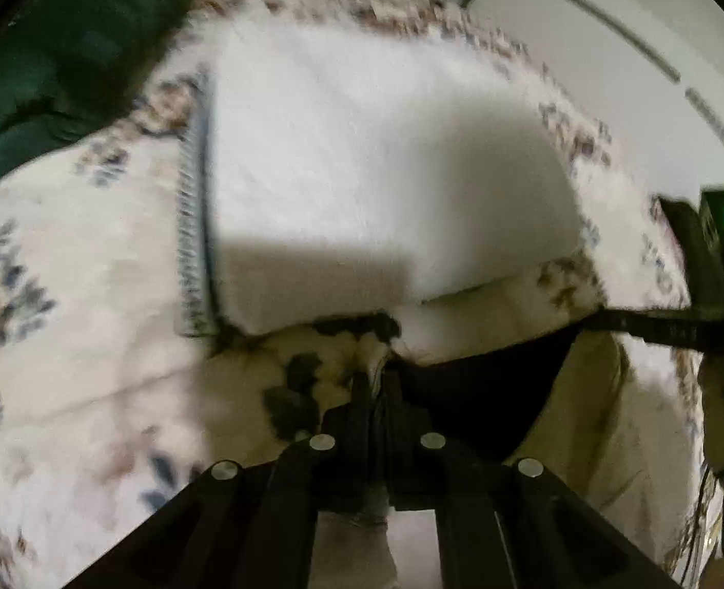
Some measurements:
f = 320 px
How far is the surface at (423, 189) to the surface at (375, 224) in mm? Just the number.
35
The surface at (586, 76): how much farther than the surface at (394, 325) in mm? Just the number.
369
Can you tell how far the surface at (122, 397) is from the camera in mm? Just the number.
138
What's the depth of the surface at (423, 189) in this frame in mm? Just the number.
163
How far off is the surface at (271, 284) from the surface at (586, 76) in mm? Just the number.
1022
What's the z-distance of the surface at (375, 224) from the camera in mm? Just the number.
158
